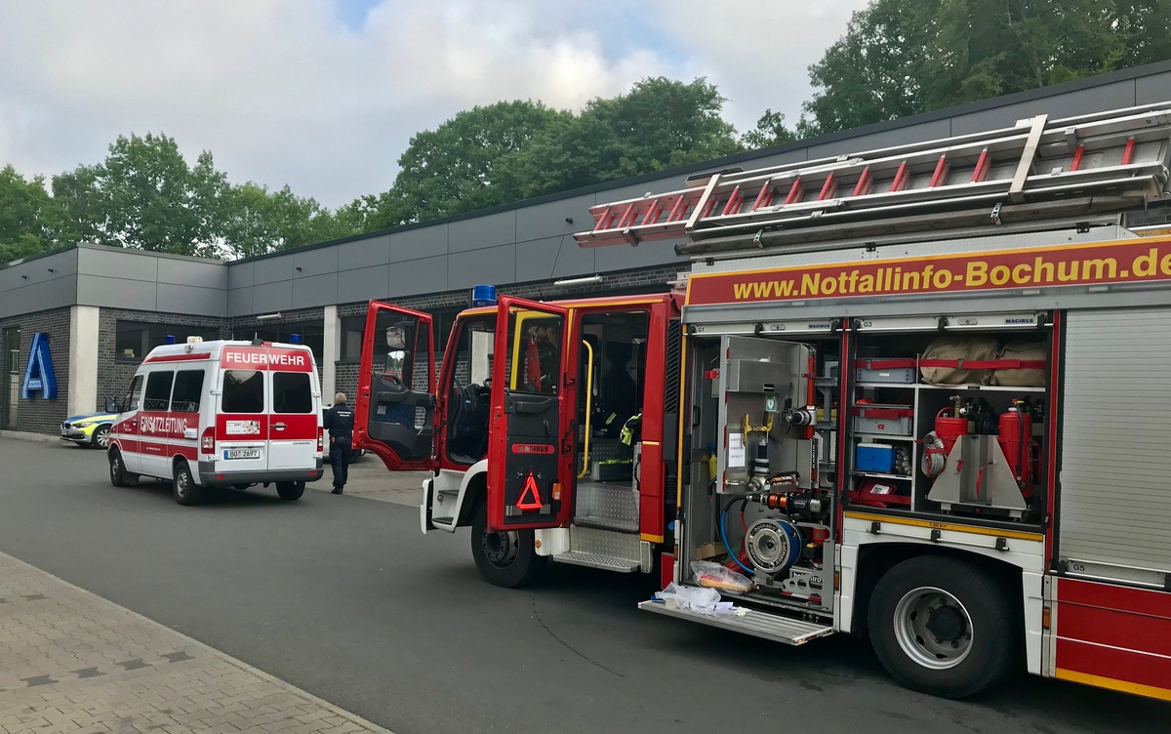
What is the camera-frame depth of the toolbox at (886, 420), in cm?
573.8
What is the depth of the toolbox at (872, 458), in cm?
571.9
